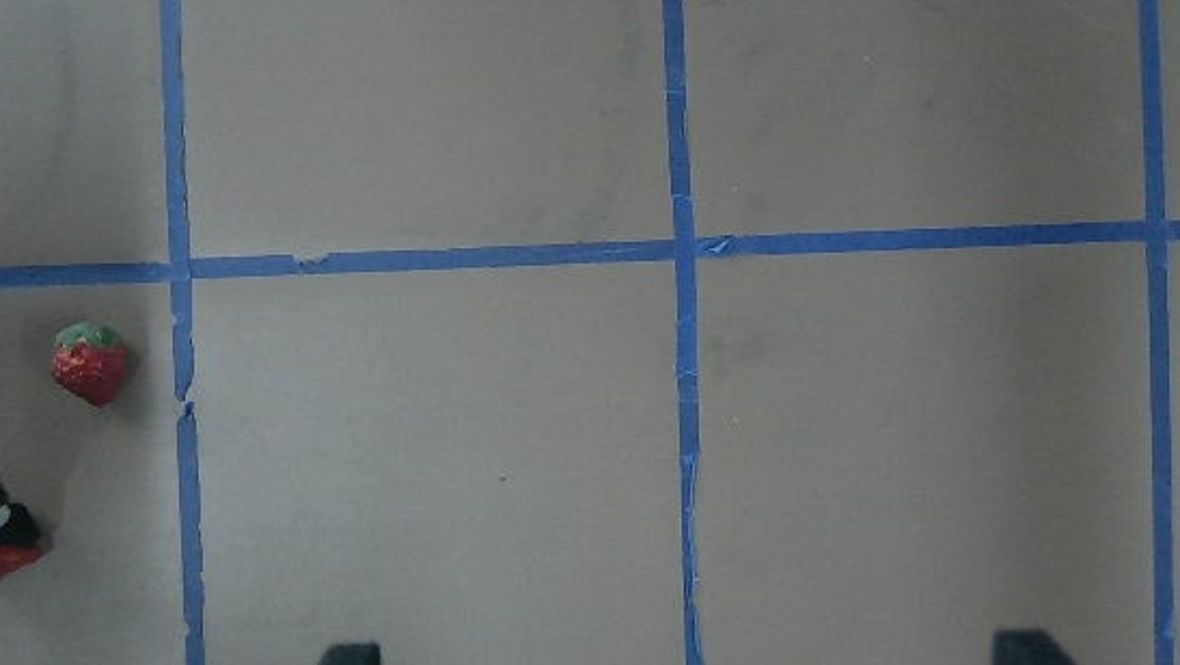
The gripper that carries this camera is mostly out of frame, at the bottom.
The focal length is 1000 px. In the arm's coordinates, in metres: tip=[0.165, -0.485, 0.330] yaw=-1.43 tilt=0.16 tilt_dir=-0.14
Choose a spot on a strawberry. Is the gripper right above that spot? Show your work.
Strawberry: at (91, 350)
Where the gripper would land: (609, 447)
Offset right in the picture ≈ -0.236 m
Offset up in the picture ≈ 0.053 m
Picture right, in the arm's axes = (cos(yaw), sin(yaw)) = (cos(-1.43), sin(-1.43)) = (0.140, -0.990)
Picture up, in the arm's axes = (-sin(yaw), cos(yaw)) = (0.990, 0.140)
Move = offset right × picture right + offset up × picture up = -0.236 × (0.140, -0.990) + 0.053 × (0.990, 0.140) = (0.019, 0.241) m
Target = tip + move = (0.165, -0.485) + (0.019, 0.241) = (0.184, -0.244) m
Length of the move = √(0.019² + 0.241²) = 0.242 m
Lined up (within 0.02 m)? 0.242 ≥ 0.02, so no
